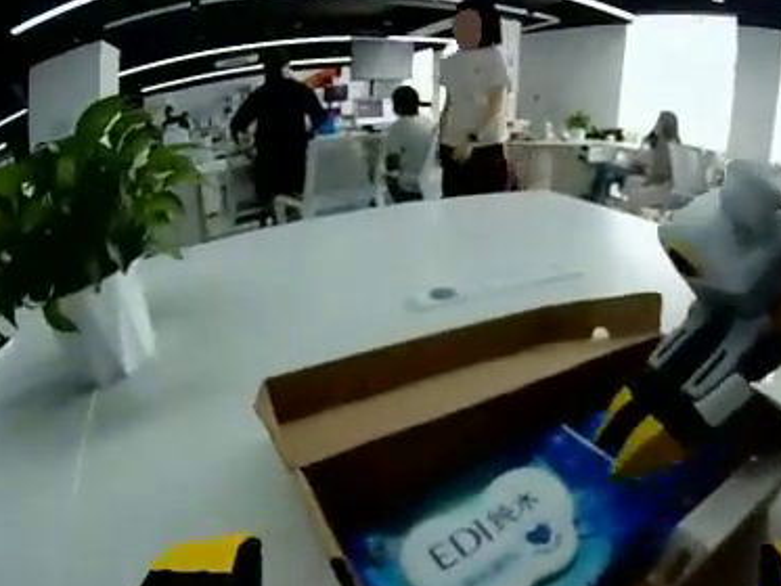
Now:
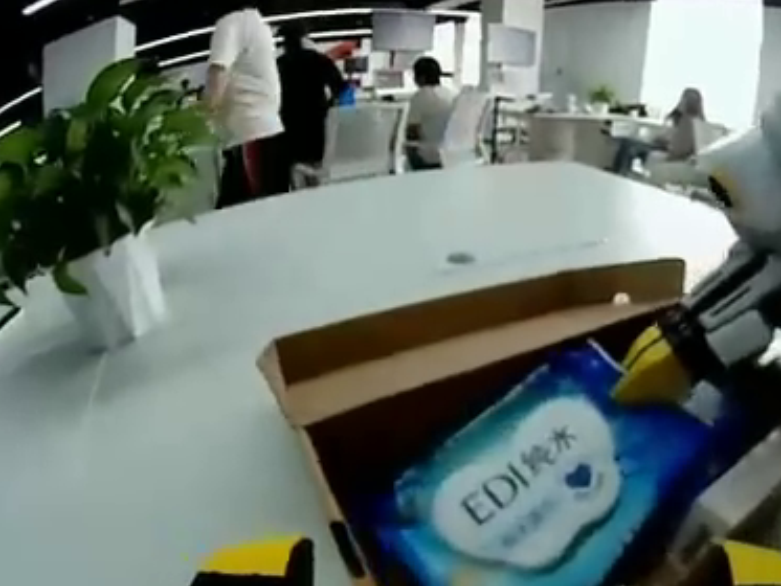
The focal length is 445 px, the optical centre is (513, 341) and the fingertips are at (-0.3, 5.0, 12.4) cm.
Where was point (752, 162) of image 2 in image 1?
[712, 232]
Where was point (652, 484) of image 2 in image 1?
[610, 541]
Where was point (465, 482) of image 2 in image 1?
[434, 531]
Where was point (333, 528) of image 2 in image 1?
[333, 563]
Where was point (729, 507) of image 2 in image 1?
[708, 531]
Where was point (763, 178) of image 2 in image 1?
[722, 246]
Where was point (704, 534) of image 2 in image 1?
[685, 557]
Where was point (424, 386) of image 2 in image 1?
[414, 426]
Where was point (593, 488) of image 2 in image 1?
[552, 545]
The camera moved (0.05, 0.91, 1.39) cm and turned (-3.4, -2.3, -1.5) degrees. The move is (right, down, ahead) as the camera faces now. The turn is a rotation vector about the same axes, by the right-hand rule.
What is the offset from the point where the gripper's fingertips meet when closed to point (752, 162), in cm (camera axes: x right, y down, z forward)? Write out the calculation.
In image 1: (712, 232)
Lens distortion: too large to triangulate
Estimated depth ~ 18.7 cm
Right of the camera ~ 12.1 cm
Down from the camera ~ -9.0 cm
From the fingertips = (right, down, depth) - fingertips = (12.1, -9.0, 18.7) - (-0.3, 5.0, 12.4) = (12.4, -14.0, 6.3) cm
Between the fingers? no
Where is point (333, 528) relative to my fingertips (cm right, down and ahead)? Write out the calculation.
In image 1: (333, 563)
Lens distortion: too large to triangulate
Estimated depth ~ 15.9 cm
Right of the camera ~ -7.3 cm
Down from the camera ~ 7.6 cm
From the fingertips = (right, down, depth) - fingertips = (-7.3, 7.6, 15.9) - (-0.3, 5.0, 12.4) = (-7.0, 2.6, 3.5) cm
Between the fingers? no
